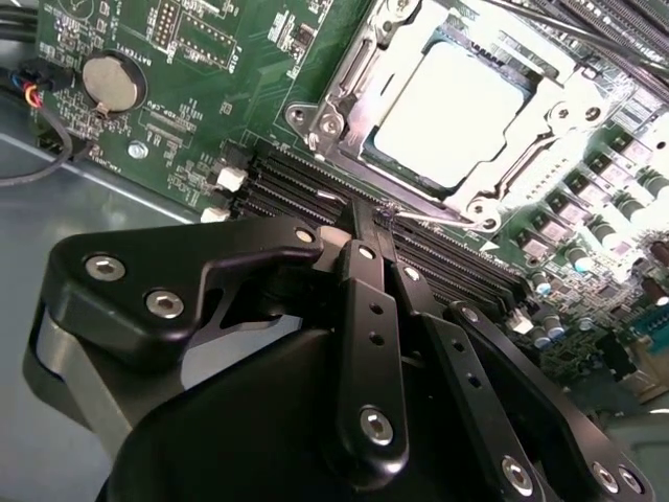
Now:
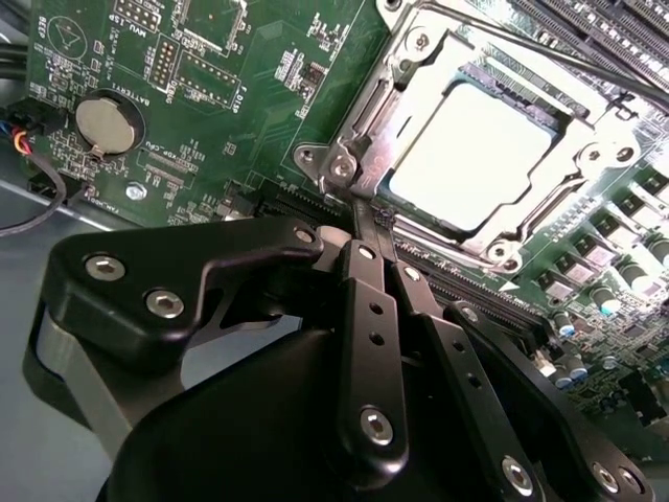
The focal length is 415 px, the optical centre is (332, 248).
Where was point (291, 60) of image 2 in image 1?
[282, 21]
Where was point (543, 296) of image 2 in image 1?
[521, 256]
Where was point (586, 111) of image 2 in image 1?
[556, 71]
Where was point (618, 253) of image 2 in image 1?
[589, 212]
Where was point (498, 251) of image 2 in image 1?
[477, 209]
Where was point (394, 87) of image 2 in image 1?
[377, 46]
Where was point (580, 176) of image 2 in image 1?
[552, 134]
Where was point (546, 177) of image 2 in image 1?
[520, 135]
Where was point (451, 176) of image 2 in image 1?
[431, 133]
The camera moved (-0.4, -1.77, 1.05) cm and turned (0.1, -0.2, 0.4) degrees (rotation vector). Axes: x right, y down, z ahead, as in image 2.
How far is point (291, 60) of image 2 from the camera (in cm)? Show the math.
In image 1: (282, 21)
Lens distortion: small
Corrected for the turn = (282, 21) rotated by (-0.1, 0.2, -0.4) degrees = (282, 22)
Parallax in y = 22 − 60 = -38 px
Pixels from centre = 22 − 248 = -226 px
Depth = (focal length × move down − pixels from centre × move ahead) / parallax = (415 × (-1.77) − (-226) × 1.05) / (-38) = (-734.55 − (-237.3)) / (-38) = -497.25 / (-38) = 13.1 cm
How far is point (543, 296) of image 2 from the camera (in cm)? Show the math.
In image 1: (521, 256)
Lens distortion: small
Corrected for the turn = (521, 256) rotated by (-0.1, 0.2, -0.4) degrees = (523, 255)
Parallax in y = 255 − 296 = -41 px
Pixels from centre = 255 − 248 = 7 px
Depth = (focal length × move down − pixels from centre × move ahead) / parallax = (415 × (-1.77) − 7 × 1.05) / (-41) = (-734.55 − 7.35) / (-41) = -741.9 / (-41) = 18.1 cm
